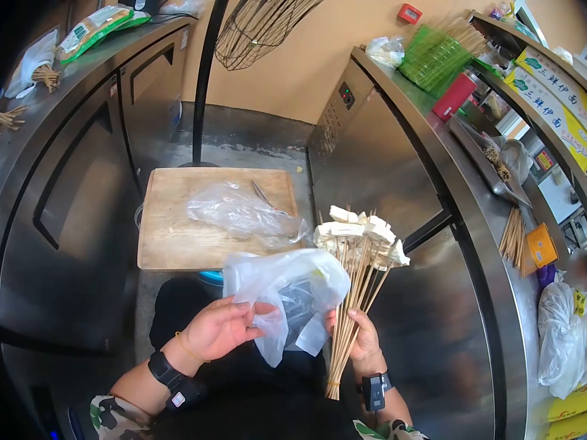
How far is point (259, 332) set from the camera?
0.307 meters

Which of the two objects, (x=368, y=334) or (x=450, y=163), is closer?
(x=368, y=334)

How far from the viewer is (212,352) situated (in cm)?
26.3

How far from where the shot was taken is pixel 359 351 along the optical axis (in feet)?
1.123

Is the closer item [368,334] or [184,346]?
[184,346]

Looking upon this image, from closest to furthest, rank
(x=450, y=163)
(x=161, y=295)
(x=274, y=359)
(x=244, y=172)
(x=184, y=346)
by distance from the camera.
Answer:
(x=184, y=346)
(x=274, y=359)
(x=450, y=163)
(x=161, y=295)
(x=244, y=172)

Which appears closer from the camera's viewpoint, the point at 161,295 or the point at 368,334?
the point at 368,334

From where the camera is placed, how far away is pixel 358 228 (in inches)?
14.36

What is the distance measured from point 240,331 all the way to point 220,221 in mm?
288

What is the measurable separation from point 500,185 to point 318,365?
23.14 inches

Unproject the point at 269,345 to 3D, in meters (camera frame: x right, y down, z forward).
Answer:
(-0.045, 0.208, 0.335)

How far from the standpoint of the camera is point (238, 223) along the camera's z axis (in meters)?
0.523

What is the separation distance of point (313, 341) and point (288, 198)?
0.470 metres

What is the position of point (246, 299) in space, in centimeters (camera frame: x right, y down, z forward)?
(-6.3, 10.2, 27.8)

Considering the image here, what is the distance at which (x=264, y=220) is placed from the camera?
53.9 centimetres

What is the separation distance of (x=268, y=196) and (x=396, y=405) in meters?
0.655

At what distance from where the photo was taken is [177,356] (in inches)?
9.12

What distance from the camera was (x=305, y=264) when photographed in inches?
12.53

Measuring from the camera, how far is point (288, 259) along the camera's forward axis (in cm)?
31.6

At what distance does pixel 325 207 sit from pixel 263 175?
1.157 ft

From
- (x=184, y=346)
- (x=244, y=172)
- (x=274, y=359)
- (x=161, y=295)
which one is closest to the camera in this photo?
(x=184, y=346)

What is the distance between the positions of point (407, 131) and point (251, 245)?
533 mm

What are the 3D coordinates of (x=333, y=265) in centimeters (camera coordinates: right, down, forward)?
(5.3, 6.2, 29.6)
